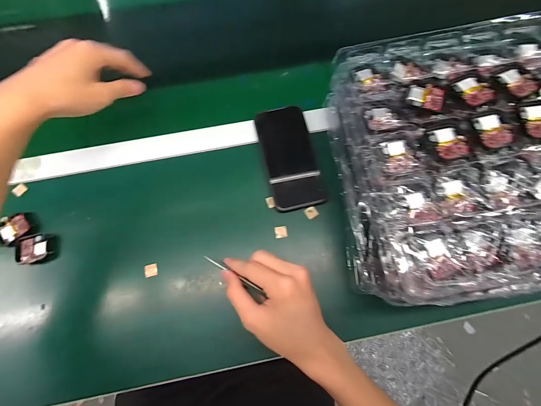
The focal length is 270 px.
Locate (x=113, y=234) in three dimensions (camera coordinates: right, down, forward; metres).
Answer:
(-0.258, 0.052, 0.442)

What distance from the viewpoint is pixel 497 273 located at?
24.3 centimetres

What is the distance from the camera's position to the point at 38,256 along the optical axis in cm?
35.6

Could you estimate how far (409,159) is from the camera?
0.280 meters

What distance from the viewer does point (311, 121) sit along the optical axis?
41.4 centimetres

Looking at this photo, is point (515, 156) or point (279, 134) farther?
point (279, 134)

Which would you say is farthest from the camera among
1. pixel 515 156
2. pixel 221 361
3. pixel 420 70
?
pixel 221 361

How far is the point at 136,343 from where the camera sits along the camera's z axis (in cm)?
43.8

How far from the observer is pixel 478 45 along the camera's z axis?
330mm

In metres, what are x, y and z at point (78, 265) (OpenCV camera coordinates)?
(-0.286, 0.092, 0.399)

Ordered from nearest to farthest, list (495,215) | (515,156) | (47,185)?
(495,215) → (515,156) → (47,185)

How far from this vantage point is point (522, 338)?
94.3cm

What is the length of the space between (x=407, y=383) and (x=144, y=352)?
0.870m

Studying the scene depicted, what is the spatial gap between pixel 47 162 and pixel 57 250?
138mm

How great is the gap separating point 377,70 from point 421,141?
107mm

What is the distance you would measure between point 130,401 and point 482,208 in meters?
0.568

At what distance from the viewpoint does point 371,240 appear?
28.0 centimetres

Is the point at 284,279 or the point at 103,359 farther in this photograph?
the point at 103,359

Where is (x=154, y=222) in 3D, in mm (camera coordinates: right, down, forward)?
(-208, 34, 479)

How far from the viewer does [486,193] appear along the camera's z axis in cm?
26.4

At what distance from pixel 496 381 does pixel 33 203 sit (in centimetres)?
132.9

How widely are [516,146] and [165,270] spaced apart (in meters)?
0.520

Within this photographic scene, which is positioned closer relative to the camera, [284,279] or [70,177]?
[284,279]
